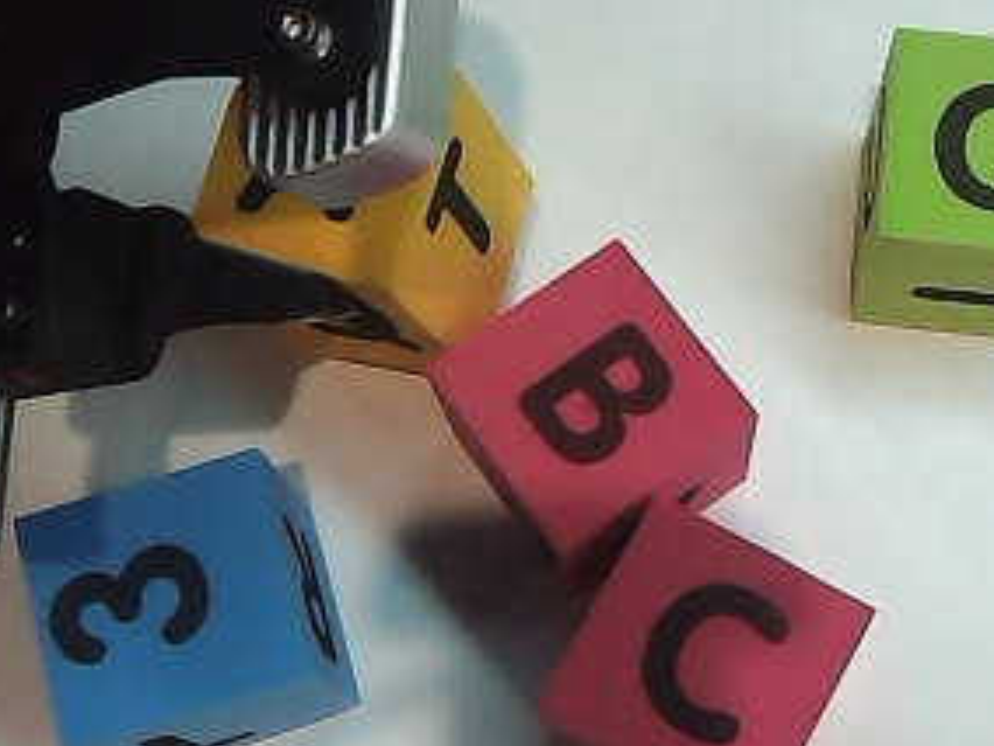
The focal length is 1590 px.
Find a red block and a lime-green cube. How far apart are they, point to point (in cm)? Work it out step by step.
Red block: at (701, 670), depth ≈ 31.3 cm
Lime-green cube: at (981, 236), depth ≈ 34.2 cm
Gap across the image ≈ 10.8 cm
Depth gap = 34.2 - 31.3 = 2.9 cm
Straight-line distance = sqrt(gap across the image^2 + depth gap^2) = sqrt(10.8^2 + 2.9^2) = 11.2 cm
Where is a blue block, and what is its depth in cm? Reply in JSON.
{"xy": [180, 586], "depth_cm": 31.6}
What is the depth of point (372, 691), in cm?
36.1
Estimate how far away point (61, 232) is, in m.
0.25
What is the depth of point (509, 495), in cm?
34.4
